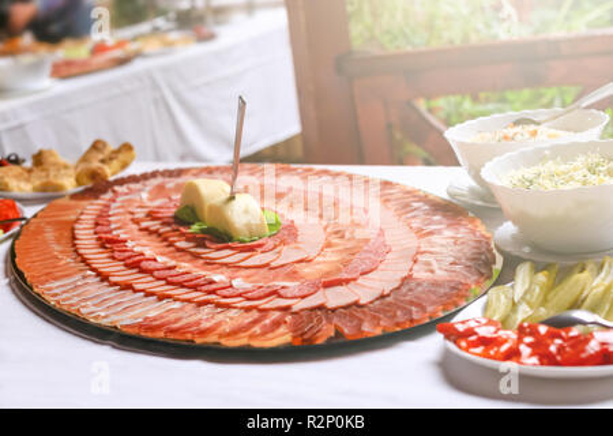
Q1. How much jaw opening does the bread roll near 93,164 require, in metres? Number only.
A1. 0.05

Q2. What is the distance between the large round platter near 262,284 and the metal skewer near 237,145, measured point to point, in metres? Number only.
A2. 0.19

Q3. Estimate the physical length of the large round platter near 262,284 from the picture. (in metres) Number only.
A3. 0.52

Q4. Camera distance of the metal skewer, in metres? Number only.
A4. 1.26

